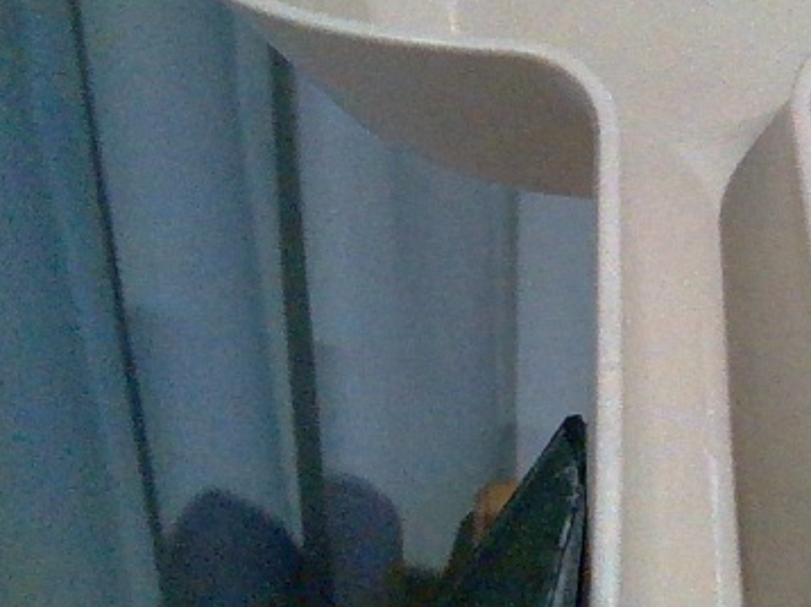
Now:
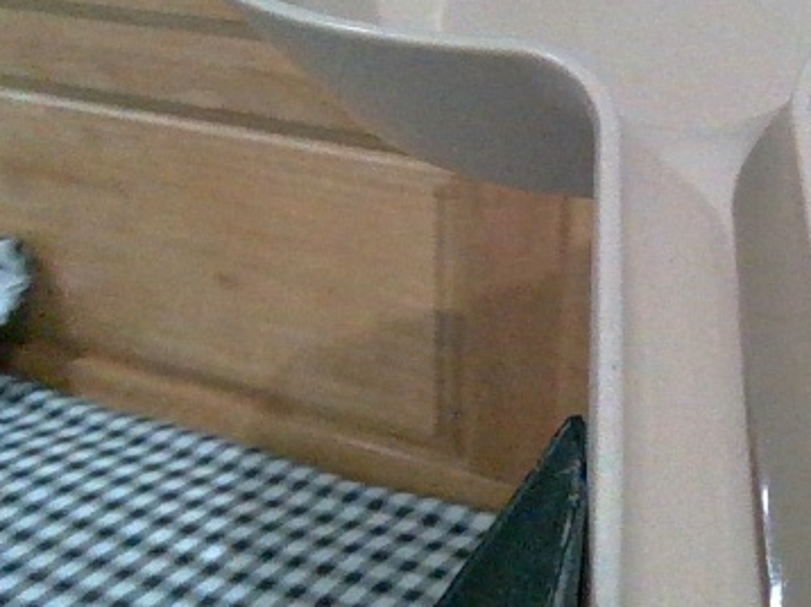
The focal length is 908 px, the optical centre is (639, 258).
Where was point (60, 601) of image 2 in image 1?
out of view
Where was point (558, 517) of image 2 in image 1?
on the gripper
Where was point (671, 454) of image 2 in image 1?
moved
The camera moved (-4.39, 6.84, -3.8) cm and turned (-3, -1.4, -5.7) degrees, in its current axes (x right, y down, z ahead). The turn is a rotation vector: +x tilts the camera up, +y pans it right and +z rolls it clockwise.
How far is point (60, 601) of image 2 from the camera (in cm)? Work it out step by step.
In image 1: out of view, so can't triangulate
Depth by eye ~ 50.0 cm
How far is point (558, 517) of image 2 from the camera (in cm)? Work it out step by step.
In image 1: it moves with the camera, so can't triangulate
Depth by eye ~ 7.7 cm
